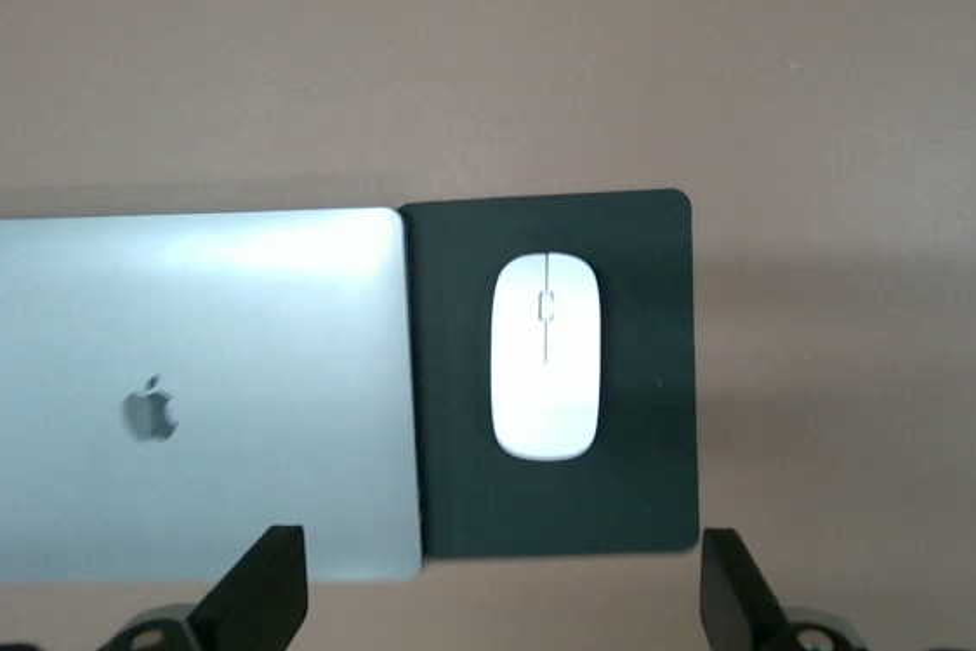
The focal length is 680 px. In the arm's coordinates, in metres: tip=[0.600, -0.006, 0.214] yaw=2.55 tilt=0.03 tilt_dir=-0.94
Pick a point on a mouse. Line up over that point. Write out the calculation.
Mouse: pixel (546, 311)
Spot straight below the gripper: (538, 396)
Gap right in the image ≈ 0.005 m
Gap up in the image ≈ 0.046 m
Image right, in the arm's axes = (cos(yaw), sin(yaw)) = (cos(2.55), sin(2.55)) = (-0.830, 0.558)
Image up, in the arm's axes = (-sin(yaw), cos(yaw)) = (-0.558, -0.830)
Move = gap right * image right + gap up * image up = 0.005 * (-0.830, 0.558) + 0.046 * (-0.558, -0.830) = (-0.030, -0.035) m
Goal = tip + move = (0.600, -0.006) + (-0.030, -0.035) = (0.570, -0.041) m
Distance to move = sqrt((-0.030)^2 + (-0.035)^2) = 0.046 m
Lined up to begin with (within 0.02 m)? 0.046 >= 0.02, so no
